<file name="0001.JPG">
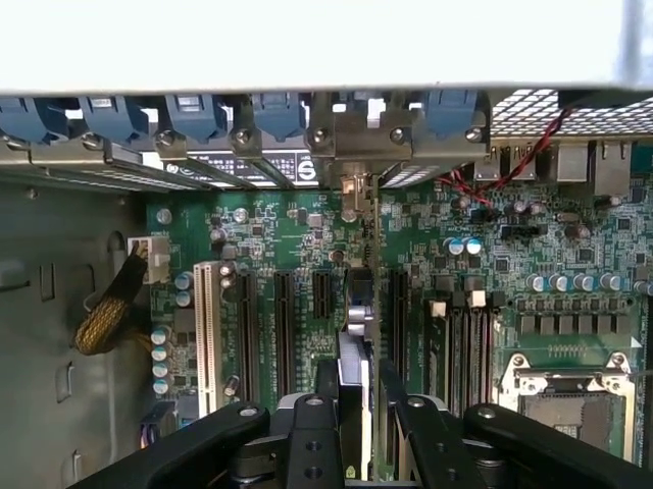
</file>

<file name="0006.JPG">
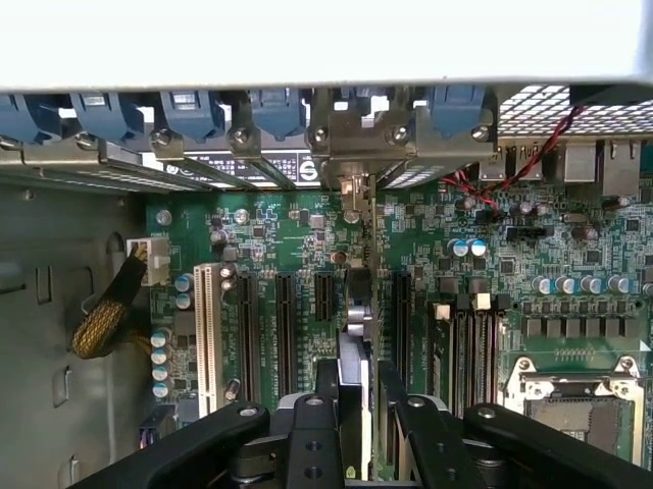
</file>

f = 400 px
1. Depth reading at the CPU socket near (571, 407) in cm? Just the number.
21.6
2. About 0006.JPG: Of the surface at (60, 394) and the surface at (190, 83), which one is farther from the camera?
surface at (60, 394)
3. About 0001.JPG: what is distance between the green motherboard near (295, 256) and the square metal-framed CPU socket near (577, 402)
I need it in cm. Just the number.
17.6
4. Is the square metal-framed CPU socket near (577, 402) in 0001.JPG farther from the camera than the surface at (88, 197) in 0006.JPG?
yes
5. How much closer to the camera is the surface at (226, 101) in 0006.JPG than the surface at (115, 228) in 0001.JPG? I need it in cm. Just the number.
10.4
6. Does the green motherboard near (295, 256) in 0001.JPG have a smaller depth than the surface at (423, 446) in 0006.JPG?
no
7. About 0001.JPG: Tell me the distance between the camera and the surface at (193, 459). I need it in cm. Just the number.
8.3
